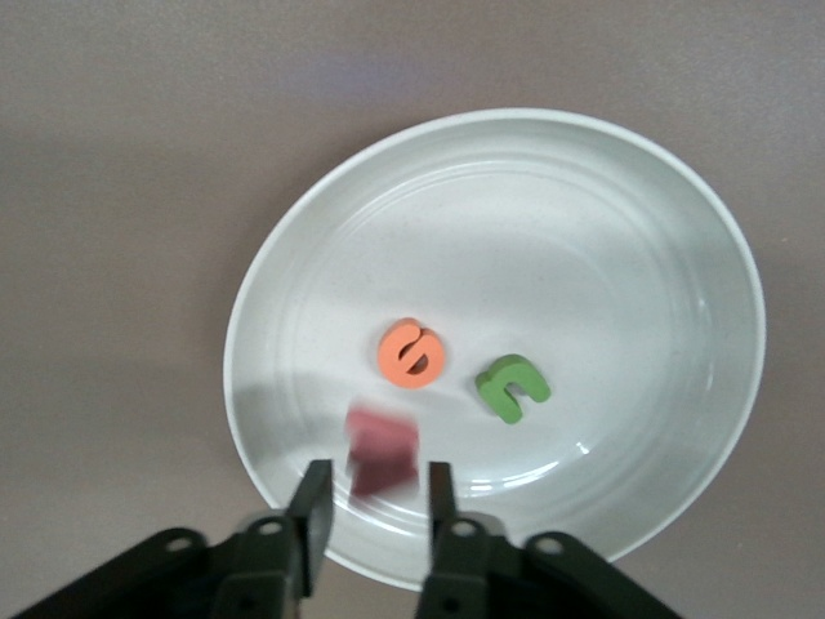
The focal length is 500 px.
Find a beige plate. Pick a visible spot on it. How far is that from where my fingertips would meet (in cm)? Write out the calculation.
Where the fingertips would meet: at (382, 493), depth: about 16.4 cm
Beige plate: at (670, 219), depth: about 17.4 cm
Ahead = object depth - fingertip depth = 17.4 - 16.4 = 1.0 cm
Right of the fingertips: about 10.0 cm
Down from the fingertips: about -9.2 cm
Distance = sqrt(ahead^2 + right^2 + down^2) = sqrt(1.0^2 + 10.0^2 + (-9.2)^2) = 13.6 cm
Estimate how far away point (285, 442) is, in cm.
19.9
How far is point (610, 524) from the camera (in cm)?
21.8
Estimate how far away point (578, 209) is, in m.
0.18
